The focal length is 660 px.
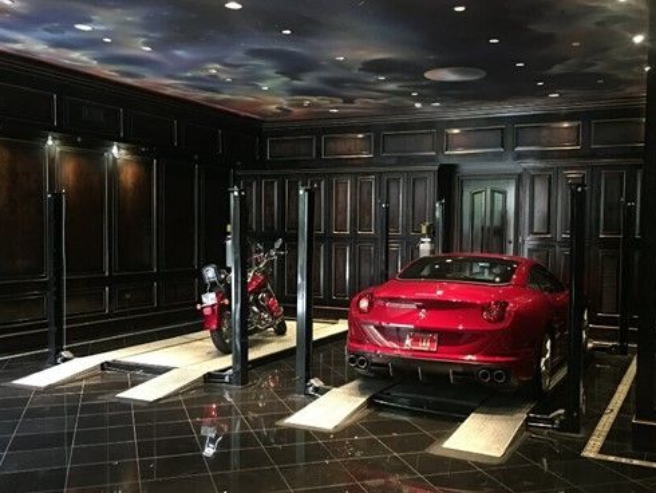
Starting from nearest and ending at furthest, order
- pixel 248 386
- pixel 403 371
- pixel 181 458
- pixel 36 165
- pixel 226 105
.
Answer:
pixel 181 458 < pixel 403 371 < pixel 248 386 < pixel 36 165 < pixel 226 105

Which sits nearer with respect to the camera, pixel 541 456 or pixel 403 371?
pixel 541 456

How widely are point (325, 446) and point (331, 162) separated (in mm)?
6903

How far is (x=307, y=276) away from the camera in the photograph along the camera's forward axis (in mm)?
5554

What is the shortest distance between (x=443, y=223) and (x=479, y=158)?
107 cm

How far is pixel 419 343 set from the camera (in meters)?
4.74

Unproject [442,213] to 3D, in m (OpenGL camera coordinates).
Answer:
(1.53, 0.44, -8.80)

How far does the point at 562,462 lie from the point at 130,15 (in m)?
4.75

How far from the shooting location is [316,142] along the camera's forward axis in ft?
35.2

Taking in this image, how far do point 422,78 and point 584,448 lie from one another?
4.81 m

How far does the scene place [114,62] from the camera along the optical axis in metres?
7.31

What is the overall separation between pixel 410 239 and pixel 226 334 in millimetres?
3927

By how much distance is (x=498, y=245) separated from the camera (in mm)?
9424

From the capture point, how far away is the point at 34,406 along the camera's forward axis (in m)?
5.16

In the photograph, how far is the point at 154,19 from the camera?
571 centimetres

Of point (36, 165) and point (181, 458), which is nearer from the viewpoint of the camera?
point (181, 458)

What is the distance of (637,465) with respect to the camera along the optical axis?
12.7 feet

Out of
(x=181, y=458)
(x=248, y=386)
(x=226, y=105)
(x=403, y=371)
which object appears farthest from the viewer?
(x=226, y=105)

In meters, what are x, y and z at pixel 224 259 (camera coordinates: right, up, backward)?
(-1.65, -0.21, -10.58)

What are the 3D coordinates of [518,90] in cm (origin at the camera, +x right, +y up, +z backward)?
(237, 193, -820)

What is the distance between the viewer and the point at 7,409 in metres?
5.08

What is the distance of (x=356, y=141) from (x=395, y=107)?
1.11m

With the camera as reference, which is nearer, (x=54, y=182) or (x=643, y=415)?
(x=643, y=415)
